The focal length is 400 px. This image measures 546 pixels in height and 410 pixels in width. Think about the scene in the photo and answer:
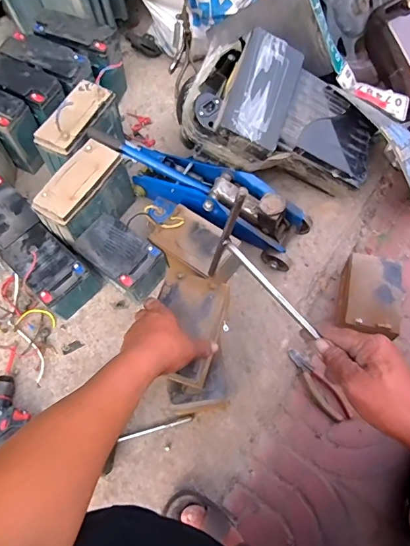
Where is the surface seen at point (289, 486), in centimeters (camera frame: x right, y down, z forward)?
(14.8, 37.3, 70.6)

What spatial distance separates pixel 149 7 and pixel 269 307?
82.3cm

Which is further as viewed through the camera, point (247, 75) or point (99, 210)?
point (99, 210)

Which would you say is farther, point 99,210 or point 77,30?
point 77,30

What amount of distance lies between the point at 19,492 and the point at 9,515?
18 millimetres

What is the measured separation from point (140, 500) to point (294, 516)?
26.2cm

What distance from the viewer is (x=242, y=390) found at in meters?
0.749

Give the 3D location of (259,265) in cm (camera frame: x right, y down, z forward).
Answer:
(11.3, -1.6, 83.6)

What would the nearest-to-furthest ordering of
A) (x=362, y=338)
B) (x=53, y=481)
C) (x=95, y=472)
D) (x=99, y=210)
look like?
1. (x=53, y=481)
2. (x=95, y=472)
3. (x=362, y=338)
4. (x=99, y=210)

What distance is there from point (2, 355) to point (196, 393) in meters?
0.408

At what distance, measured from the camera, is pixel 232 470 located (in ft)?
2.359

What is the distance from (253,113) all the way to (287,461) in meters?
0.620

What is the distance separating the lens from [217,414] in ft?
2.403

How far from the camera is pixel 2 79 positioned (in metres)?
0.839

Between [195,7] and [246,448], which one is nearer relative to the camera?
[246,448]

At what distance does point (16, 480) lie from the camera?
272 millimetres

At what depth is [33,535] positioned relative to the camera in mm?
251

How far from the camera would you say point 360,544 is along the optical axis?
0.668 meters

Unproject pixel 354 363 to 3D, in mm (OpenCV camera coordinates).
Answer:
(153, 92, 411)

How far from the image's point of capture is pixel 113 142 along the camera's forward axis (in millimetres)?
799

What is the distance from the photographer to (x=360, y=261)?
2.514 feet

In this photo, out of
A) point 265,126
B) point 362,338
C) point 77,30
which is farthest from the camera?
point 77,30

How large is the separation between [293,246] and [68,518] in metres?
0.671
